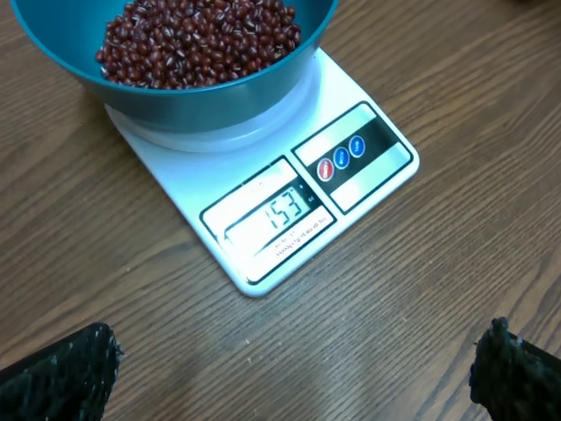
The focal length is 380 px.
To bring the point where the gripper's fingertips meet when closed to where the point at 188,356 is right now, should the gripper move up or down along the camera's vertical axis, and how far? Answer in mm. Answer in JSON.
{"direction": "down", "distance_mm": 51}

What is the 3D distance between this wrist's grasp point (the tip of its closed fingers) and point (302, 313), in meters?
0.142

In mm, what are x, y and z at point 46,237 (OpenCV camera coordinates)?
(-149, 18, 250)

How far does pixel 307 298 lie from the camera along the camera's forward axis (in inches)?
9.33

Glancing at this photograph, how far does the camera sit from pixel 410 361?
0.734 ft

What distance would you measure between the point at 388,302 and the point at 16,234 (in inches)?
9.47

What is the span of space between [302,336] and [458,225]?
13.1cm

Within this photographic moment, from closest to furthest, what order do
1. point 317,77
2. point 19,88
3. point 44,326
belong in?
point 44,326, point 317,77, point 19,88

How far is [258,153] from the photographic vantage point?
0.813ft

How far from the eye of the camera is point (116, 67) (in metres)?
0.238

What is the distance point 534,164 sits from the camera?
27.3 cm

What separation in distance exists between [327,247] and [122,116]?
15.6 cm

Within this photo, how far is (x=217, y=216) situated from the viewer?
0.771 feet

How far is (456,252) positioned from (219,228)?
157 mm

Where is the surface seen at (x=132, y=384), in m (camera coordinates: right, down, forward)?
(-0.084, 0.099, 0.219)

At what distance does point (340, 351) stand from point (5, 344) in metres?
0.195

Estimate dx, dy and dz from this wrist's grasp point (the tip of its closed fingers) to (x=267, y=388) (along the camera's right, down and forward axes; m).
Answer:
(-0.012, 0.069, 0.124)

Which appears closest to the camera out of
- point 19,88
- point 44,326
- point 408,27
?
point 44,326

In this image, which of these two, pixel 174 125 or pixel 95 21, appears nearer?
pixel 174 125

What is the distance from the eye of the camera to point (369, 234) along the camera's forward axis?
25.2 centimetres

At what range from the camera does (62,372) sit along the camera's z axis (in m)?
0.077

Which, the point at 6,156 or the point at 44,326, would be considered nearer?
the point at 44,326

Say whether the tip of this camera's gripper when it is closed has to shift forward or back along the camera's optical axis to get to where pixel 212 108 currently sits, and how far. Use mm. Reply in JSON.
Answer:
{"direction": "forward", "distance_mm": 93}

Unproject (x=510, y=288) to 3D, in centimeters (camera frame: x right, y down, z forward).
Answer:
(15.2, 5.1, 24.0)

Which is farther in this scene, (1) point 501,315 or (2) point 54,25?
(1) point 501,315

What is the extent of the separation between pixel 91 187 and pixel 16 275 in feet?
0.225

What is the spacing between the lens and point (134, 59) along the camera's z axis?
0.234 meters
